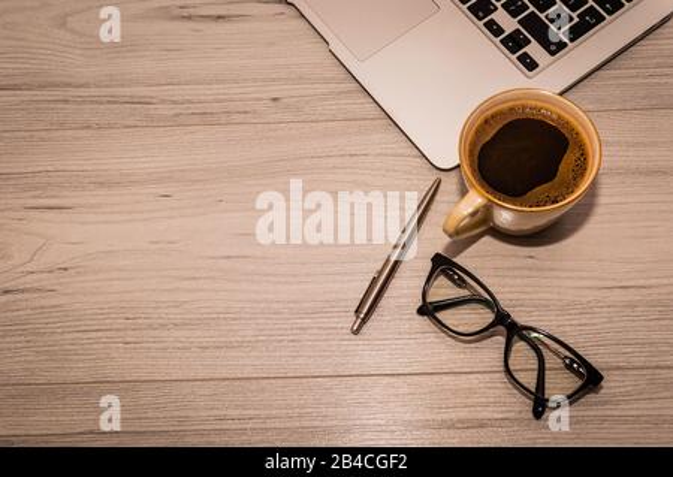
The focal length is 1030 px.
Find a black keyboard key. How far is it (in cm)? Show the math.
Position in the image: (542, 33)
Endpoints: (522, 17), (560, 51)
Apparent size = √((560 − 522)² + (51 − 17)²) = 51 px
Physical size ≈ 3.6 cm
Depth = focal length × physical size / apparent size = 1030 × 3.6 / 51 = 72.7 cm
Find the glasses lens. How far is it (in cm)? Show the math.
Position in the image: (554, 365)
Endpoints: (512, 344), (581, 385)
Apparent size = √((581 − 512)² + (385 − 344)²) = 80 px
Physical size ≈ 5.4 cm
Depth = focal length × physical size / apparent size = 1030 × 5.4 / 80 = 69.5 cm
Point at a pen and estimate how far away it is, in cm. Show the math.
Position in the image: (392, 262)
Endpoints: (352, 332), (438, 178)
Apparent size = √((438 − 352)² + (332 − 178)²) = 176 px
Physical size ≈ 12.3 cm
Depth = focal length × physical size / apparent size = 1030 × 12.3 / 176 = 72.0 cm
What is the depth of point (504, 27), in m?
0.74
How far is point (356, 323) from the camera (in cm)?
71.1
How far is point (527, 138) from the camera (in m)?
0.69
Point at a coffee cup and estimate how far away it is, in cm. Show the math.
Position in the image: (524, 163)
Endpoints: (453, 238), (576, 106)
Apparent size = √((576 − 453)² + (238 − 106)²) = 180 px
Physical size ≈ 12.0 cm
Depth = focal length × physical size / apparent size = 1030 × 12.0 / 180 = 68.7 cm
